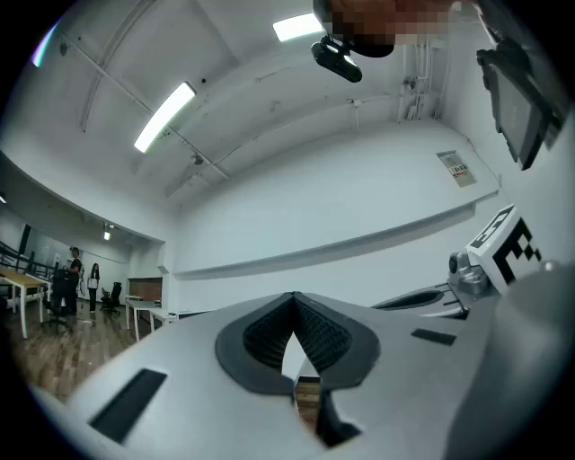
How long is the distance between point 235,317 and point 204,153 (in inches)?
96.92

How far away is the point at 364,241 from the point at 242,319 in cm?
134.0

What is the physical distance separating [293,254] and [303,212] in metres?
0.44

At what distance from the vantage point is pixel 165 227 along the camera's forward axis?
212.0 centimetres

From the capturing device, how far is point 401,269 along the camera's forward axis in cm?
96.8

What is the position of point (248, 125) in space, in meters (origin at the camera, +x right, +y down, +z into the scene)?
(-0.544, -1.404, 1.516)

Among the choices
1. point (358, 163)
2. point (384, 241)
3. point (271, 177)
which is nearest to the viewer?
point (384, 241)

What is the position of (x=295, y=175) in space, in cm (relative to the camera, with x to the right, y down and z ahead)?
(7.5, -65.3, 156.9)

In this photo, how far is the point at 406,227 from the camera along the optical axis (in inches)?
41.29

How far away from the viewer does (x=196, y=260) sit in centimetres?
177.6

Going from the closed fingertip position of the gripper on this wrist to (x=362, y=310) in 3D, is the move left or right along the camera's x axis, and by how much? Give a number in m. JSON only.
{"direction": "right", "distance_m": 0.039}

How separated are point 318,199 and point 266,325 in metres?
1.36

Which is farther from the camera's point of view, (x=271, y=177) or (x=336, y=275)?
(x=271, y=177)

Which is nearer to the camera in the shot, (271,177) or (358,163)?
(358,163)

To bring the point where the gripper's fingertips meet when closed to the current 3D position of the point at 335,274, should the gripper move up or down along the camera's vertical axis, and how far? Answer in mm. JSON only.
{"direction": "down", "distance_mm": 367}

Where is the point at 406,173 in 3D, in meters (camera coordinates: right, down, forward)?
(1.204, -0.572, 1.070)

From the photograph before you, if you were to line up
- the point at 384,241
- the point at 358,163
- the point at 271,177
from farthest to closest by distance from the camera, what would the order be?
the point at 271,177
the point at 358,163
the point at 384,241

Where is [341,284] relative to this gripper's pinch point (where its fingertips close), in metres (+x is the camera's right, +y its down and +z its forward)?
(0.474, 0.448, 1.030)

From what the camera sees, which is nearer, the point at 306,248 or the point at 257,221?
the point at 306,248

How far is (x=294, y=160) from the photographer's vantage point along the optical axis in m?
1.67

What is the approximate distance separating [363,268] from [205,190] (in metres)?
2.77

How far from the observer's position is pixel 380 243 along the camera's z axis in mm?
1119

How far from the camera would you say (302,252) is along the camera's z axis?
4.206 feet

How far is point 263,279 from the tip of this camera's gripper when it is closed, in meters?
1.45

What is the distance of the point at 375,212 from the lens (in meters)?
1.09

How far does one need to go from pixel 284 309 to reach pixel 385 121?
2.43m

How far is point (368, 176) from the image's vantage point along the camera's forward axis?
122.0cm
